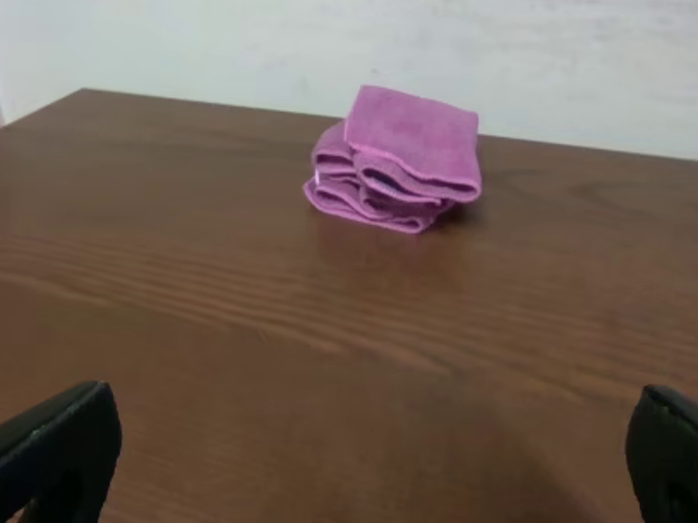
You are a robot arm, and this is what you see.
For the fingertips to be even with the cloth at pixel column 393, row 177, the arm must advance 31 centimetres.
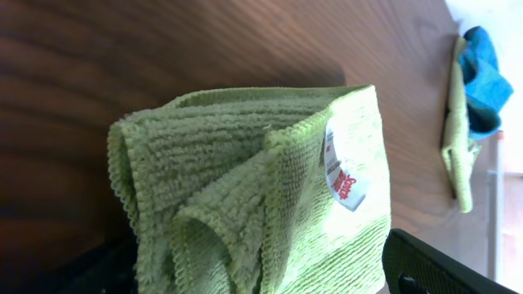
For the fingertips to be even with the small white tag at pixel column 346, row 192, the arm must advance 3 centimetres.
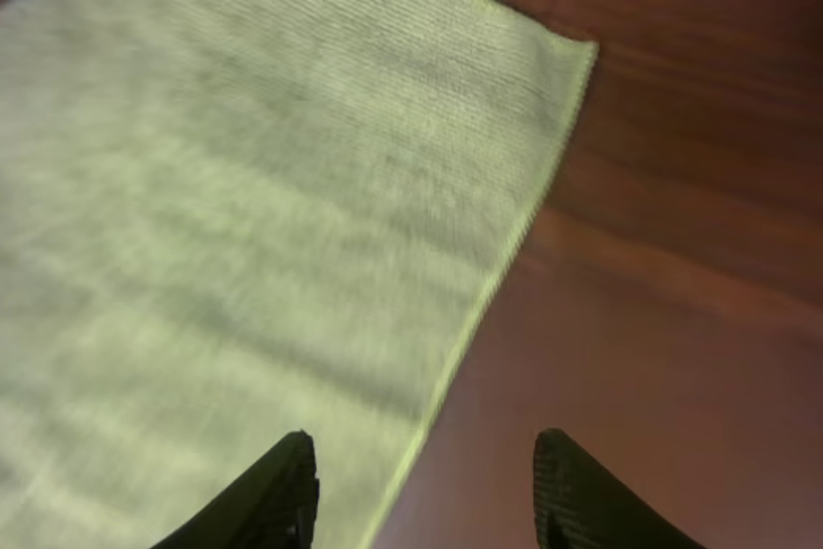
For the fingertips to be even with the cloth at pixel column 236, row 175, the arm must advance 13 centimetres.
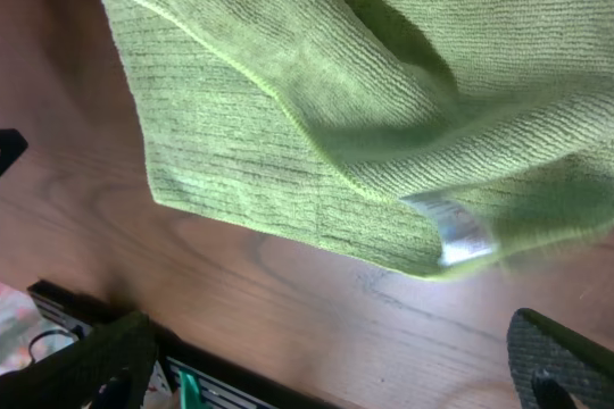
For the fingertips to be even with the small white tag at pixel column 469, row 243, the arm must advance 10 centimetres.
